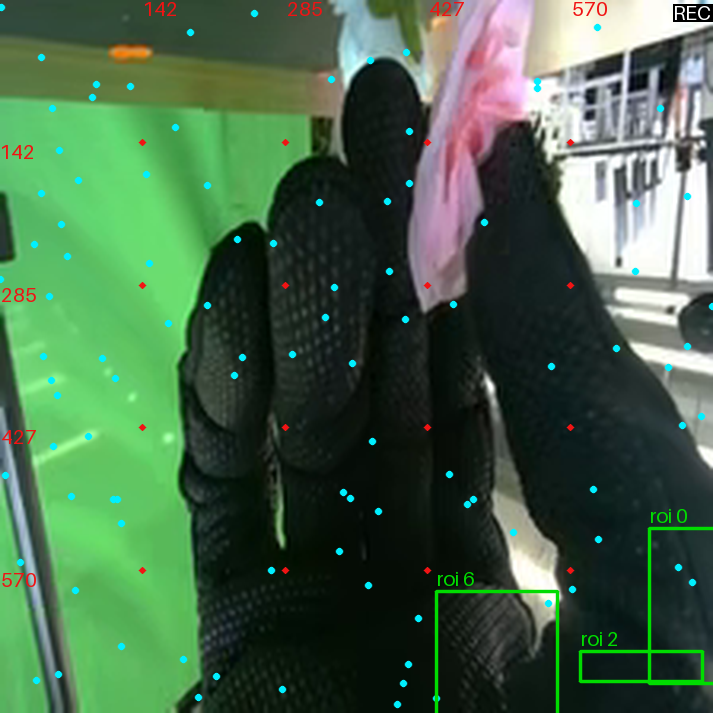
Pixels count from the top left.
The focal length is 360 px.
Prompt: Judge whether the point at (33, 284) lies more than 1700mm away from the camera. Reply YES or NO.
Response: NO.

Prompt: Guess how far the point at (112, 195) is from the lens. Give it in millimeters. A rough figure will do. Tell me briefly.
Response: Roughly 1000mm.

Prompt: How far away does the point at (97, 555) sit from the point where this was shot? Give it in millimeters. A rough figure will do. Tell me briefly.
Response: About 1095mm.

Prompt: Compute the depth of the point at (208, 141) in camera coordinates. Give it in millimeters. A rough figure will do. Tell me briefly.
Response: I'd estimate 1150mm.

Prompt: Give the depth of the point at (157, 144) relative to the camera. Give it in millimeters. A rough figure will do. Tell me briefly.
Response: I'd estimate 1058mm.

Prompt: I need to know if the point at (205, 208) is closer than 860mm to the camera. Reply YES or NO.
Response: NO.

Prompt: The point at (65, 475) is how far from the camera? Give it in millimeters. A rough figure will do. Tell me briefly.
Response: Maybe 1015mm.

